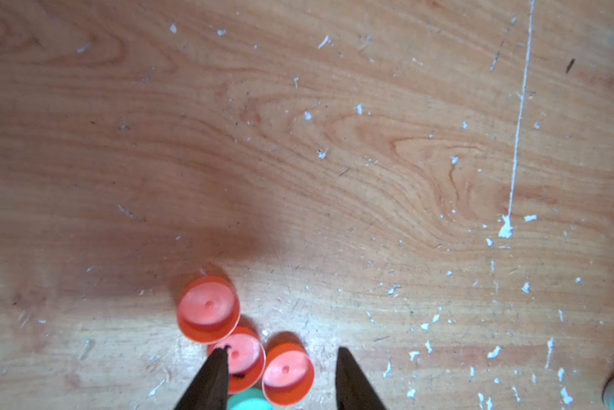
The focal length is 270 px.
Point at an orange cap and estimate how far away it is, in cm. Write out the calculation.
Pixel: (207, 310)
Endpoints: (208, 275), (208, 343)
Span in the image = 343 - 275 = 68 px
Real span ≈ 2.8 cm
Distance from the camera = focal length × real span / span in the image = 270 × 2.8 / 68 = 11.1 cm
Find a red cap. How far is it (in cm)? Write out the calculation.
Pixel: (245, 352)
Endpoints: (228, 336), (254, 384)
Span in the image = √((254 - 228)² + (384 - 336)²) = 55 px
Real span ≈ 2.5 cm
Distance from the camera = focal length × real span / span in the image = 270 × 2.5 / 55 = 12.3 cm
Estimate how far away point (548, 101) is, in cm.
16.7
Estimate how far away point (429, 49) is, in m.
0.141
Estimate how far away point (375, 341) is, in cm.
15.2
